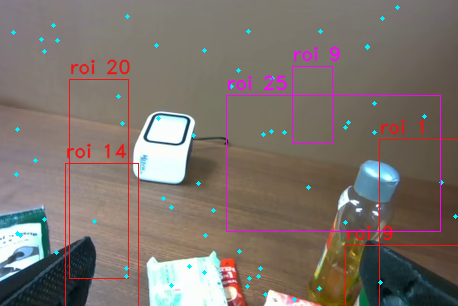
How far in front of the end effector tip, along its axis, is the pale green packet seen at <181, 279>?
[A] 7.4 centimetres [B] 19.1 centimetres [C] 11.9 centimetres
[C] 11.9 centimetres
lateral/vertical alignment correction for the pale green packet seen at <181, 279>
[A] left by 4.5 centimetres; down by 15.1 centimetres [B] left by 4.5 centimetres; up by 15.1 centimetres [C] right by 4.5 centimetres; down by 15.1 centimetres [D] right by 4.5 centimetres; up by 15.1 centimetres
[A] left by 4.5 centimetres; down by 15.1 centimetres
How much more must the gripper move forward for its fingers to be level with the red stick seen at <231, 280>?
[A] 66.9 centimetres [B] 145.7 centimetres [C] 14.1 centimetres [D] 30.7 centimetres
[C] 14.1 centimetres
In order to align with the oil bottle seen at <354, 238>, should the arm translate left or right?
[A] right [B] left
[A] right
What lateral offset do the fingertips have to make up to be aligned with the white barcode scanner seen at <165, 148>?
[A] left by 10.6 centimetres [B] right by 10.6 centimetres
[A] left by 10.6 centimetres
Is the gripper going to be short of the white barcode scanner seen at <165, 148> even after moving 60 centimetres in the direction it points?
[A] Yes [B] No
[B] No
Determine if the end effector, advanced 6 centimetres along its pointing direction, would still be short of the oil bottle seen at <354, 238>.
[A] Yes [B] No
[A] Yes
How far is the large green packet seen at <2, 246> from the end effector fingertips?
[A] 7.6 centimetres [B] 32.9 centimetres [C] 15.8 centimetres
[B] 32.9 centimetres
